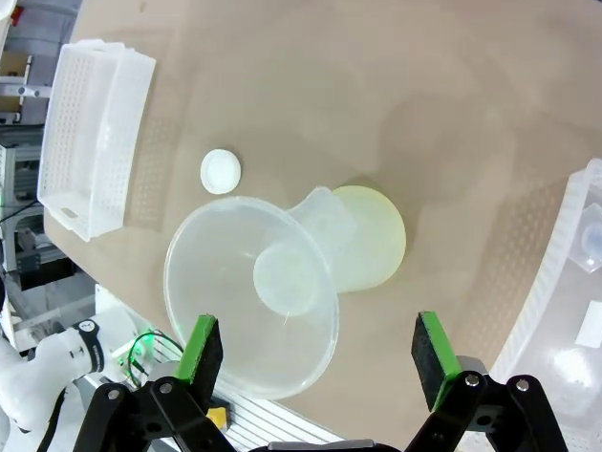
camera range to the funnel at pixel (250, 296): 21.4 cm
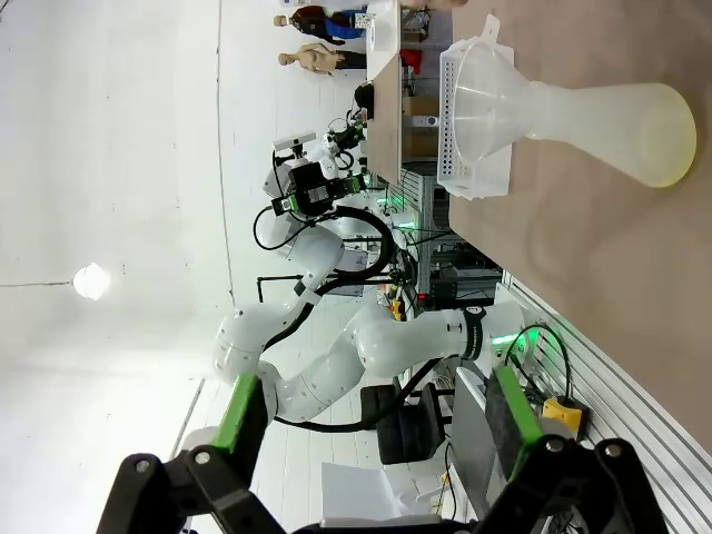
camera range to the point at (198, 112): 402.8 cm
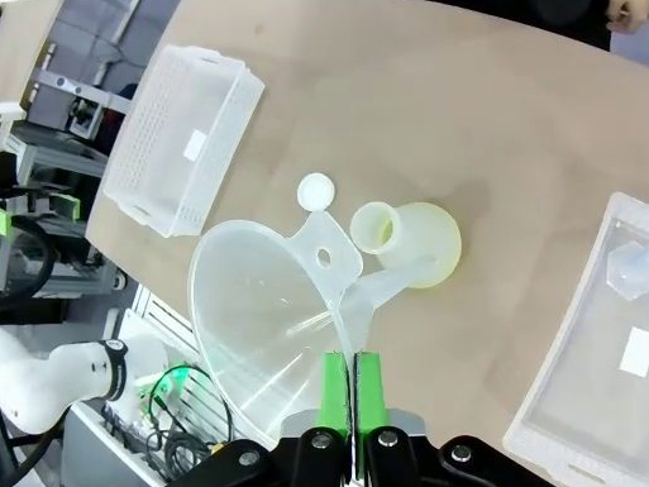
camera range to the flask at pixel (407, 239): 42.3 cm
